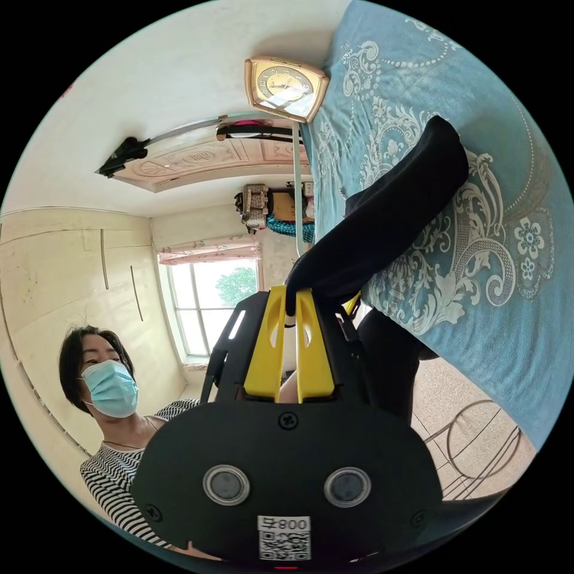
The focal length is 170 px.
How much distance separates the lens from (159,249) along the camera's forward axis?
3.234 metres

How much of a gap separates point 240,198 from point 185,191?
0.975 meters

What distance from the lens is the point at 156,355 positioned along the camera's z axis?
312.6cm

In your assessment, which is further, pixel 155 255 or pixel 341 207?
pixel 155 255

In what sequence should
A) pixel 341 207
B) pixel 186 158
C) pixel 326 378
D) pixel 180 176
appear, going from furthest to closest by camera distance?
pixel 180 176, pixel 186 158, pixel 341 207, pixel 326 378

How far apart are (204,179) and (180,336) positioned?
4040 mm

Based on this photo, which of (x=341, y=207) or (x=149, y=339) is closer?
(x=341, y=207)

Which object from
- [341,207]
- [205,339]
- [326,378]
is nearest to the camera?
[326,378]

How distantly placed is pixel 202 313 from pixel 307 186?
146.20 inches

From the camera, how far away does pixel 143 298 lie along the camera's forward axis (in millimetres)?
2929

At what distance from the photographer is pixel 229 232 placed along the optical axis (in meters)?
3.259

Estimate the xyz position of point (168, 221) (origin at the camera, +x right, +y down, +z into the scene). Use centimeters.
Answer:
(-276.7, -161.7, 308.2)

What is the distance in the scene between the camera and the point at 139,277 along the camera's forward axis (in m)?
2.800

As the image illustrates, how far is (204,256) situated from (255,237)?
3.914ft

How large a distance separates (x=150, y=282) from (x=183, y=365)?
247.5 cm

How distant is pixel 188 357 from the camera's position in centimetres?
427.1

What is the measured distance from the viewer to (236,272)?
11.967 ft

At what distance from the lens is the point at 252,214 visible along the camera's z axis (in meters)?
2.325

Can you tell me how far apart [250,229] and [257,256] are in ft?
2.186

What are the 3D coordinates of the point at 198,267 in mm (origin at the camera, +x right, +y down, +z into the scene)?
(-2110, -570, 3570)

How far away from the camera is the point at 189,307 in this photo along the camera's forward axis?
3891 mm

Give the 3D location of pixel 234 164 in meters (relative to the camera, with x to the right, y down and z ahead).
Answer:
(-0.707, -1.626, 1.723)

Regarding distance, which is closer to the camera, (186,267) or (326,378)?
(326,378)
